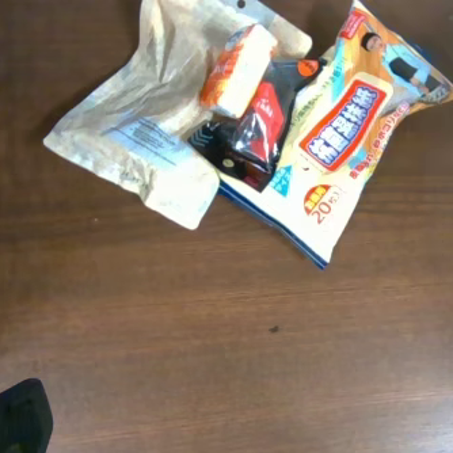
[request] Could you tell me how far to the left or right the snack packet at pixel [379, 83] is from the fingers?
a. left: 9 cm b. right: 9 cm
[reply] b
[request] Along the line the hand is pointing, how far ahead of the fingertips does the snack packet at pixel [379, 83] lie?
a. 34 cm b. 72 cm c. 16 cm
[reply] a
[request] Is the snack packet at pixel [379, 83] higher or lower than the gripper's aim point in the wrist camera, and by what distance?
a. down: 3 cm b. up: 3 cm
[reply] b
